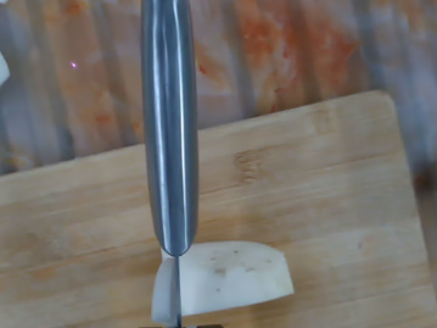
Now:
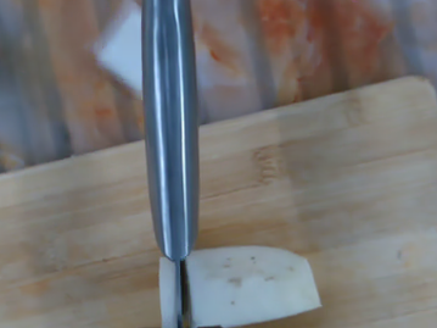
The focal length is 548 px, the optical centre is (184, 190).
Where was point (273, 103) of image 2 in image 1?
[253, 112]
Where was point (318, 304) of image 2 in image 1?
[291, 291]
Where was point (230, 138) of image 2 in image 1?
[215, 143]
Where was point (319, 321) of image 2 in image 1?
[289, 303]
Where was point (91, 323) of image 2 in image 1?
[92, 305]
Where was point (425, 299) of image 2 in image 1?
[382, 284]
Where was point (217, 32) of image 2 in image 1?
[204, 48]
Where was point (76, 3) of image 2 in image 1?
[78, 20]
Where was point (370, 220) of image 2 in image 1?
[336, 215]
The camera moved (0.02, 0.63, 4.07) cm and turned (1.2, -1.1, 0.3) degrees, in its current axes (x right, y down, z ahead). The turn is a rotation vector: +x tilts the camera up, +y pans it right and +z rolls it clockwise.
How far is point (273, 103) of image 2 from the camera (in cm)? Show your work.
Same point in image 1: (253, 112)
Lens distortion: small
Without the rotation = (253, 112) rotated by (-1.2, 1.1, -0.3) degrees = (263, 123)
Disparity in y = 123 - 103 = 20 px
Pixels from centre = 123 - 190 = -67 px
Depth = (focal length · move down - pixels from centre · move ahead) / disparity = (548 · 0.63 - (-67) · 4.07) / 20 = (345.24 - (-272.69)) / 20 = 617.93 / 20 = 30.9 cm
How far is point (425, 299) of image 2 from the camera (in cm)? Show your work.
Same point in image 1: (382, 284)
Lens distortion: small
Without the rotation = (382, 284) rotated by (-1.2, 1.1, -0.3) degrees = (395, 296)
Disparity in x = 395 - 425 = -30 px
Pixels from centre = 395 - 184 = 211 px
Depth = (focal length · move right - pixels from centre · move ahead) / disparity = (548 · 0.02 - 211 · 4.07) / (-30) = (10.96 - 858.77) / (-30) = -847.81 / (-30) = 28.3 cm
